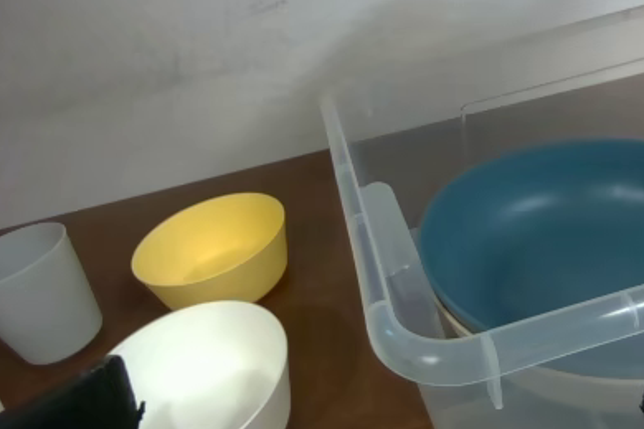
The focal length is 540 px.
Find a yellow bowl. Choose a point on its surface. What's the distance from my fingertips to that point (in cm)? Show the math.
Where the fingertips would meet: pixel (391, 382), depth ≈ 9.5 cm
Yellow bowl: pixel (213, 254), depth ≈ 44.7 cm
Forward = object depth - fingertip depth = 44.7 - 9.5 = 35.2 cm
Right of the fingertips ≈ -15.2 cm
Down from the fingertips ≈ 1.8 cm
Total distance = √(forward² + right² + down²) = √(35.2² + (-15.2)² + 1.8²) = 38.4 cm
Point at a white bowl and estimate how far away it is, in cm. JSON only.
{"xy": [205, 357], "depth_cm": 33.9}
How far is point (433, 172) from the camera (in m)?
0.420
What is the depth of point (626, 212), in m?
0.361
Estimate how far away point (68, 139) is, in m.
0.602
